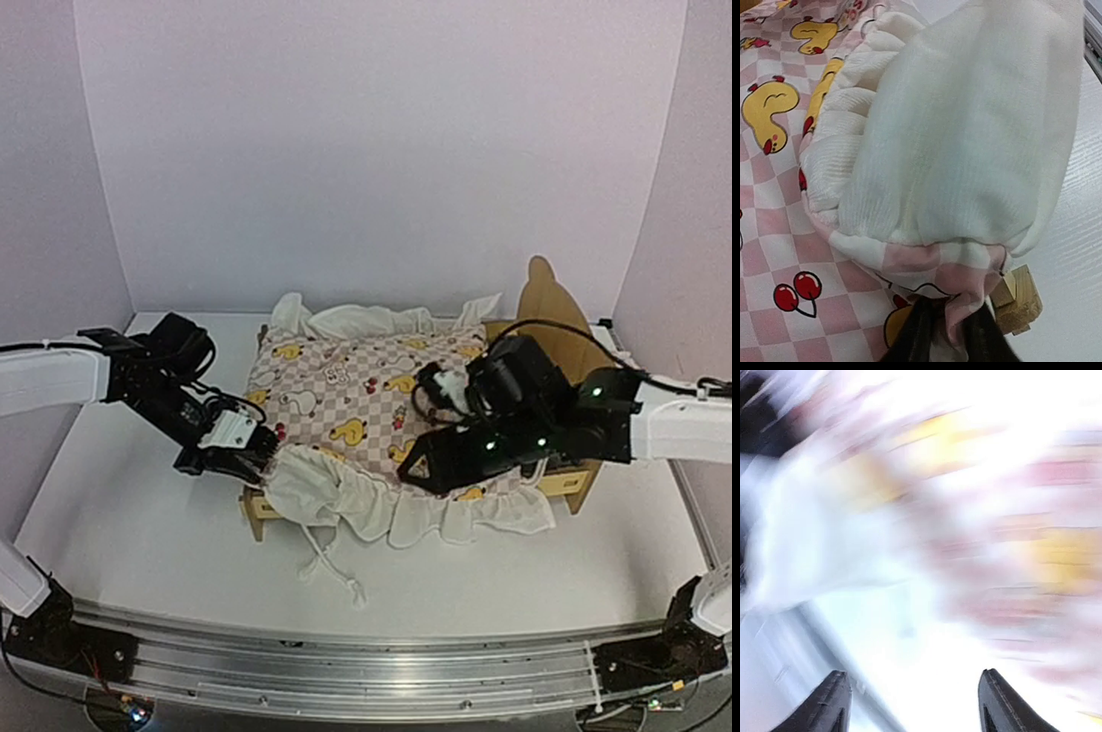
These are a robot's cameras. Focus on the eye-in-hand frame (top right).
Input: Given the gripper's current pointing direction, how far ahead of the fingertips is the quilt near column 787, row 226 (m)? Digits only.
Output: 0.020
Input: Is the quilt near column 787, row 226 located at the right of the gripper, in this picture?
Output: Nope.
